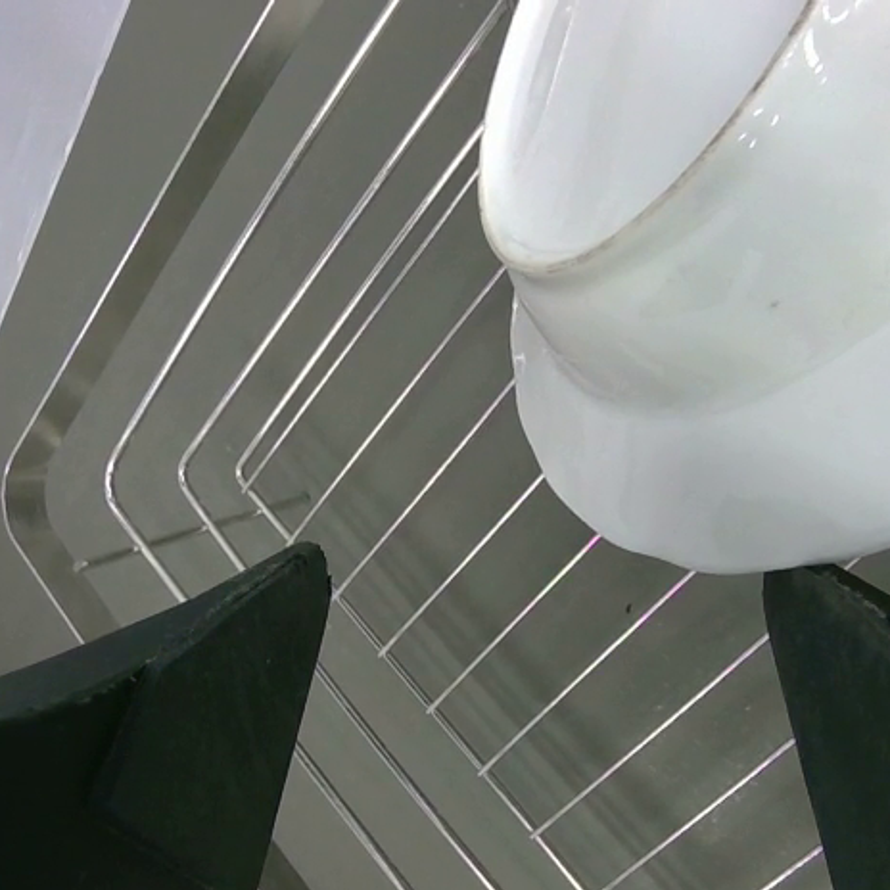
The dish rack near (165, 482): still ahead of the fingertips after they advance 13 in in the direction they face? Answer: No.
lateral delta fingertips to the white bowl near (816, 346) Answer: Right: 1.6 in.
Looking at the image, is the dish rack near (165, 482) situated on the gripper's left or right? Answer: Left.
